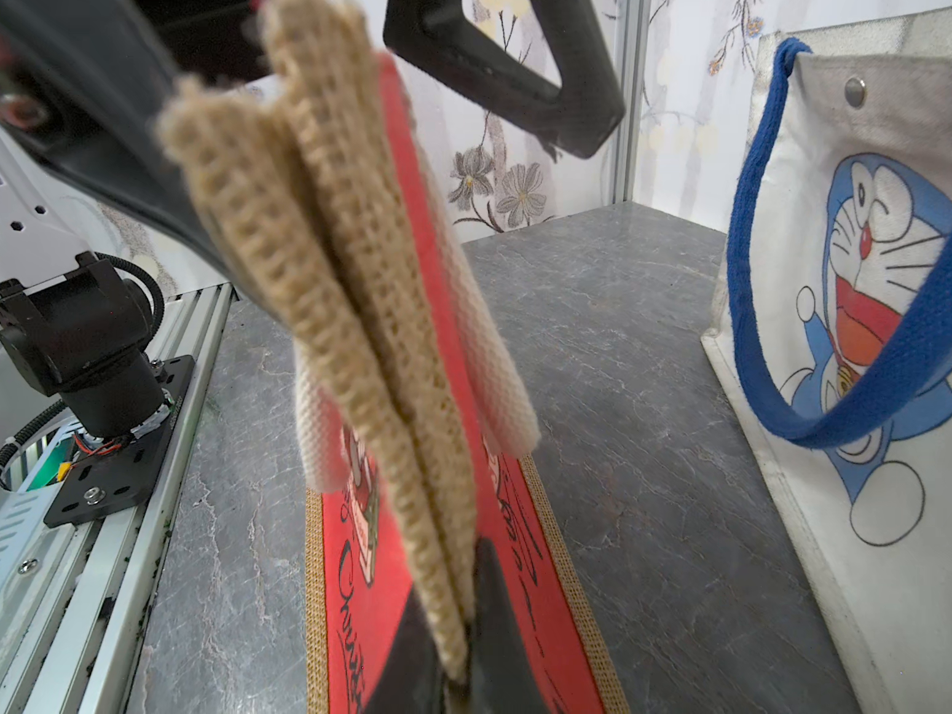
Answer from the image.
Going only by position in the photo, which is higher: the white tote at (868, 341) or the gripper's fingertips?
The white tote at (868, 341) is higher in the photo.

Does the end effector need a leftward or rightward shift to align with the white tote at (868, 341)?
right

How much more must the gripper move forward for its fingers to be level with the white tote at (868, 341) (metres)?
0.120 m along the approach axis.

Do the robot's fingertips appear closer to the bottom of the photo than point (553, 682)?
No.

